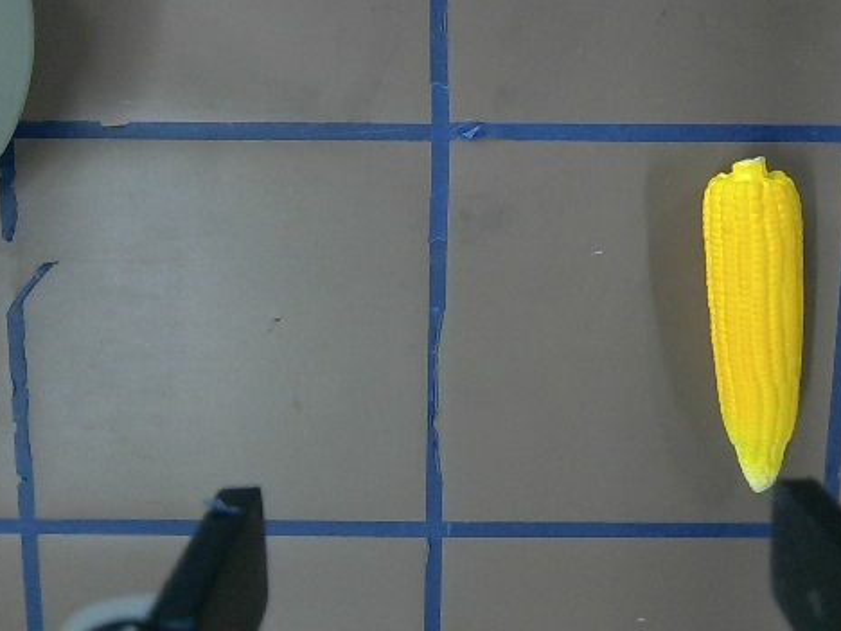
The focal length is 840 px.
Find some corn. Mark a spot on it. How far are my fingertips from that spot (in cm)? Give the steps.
Where the fingertips would meet: pixel (513, 503), depth ~ 16.0 cm
Corn: pixel (753, 216), depth ~ 42.8 cm
Ahead = object depth - fingertip depth = 42.8 - 16.0 = 26.8 cm
Right of the fingertips ~ 14.4 cm
Down from the fingertips ~ -5.1 cm
Total distance = sqrt(ahead**2 + right**2 + down**2) = sqrt(26.8**2 + 14.4**2 + (-5.1)**2) = 30.8 cm
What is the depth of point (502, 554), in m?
0.50
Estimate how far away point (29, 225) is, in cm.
47.0
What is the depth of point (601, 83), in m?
0.46
